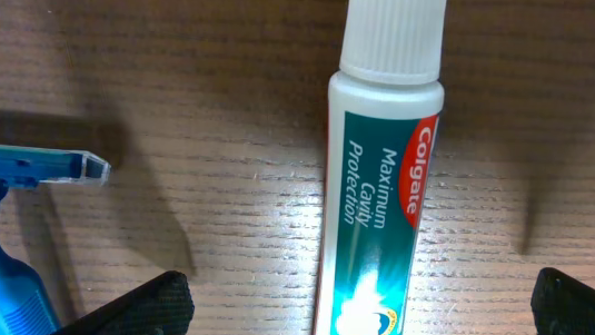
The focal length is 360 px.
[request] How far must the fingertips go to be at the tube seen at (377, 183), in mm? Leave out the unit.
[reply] 42
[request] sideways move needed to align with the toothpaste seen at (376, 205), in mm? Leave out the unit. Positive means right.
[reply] 5
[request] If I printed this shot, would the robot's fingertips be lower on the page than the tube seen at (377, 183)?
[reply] yes
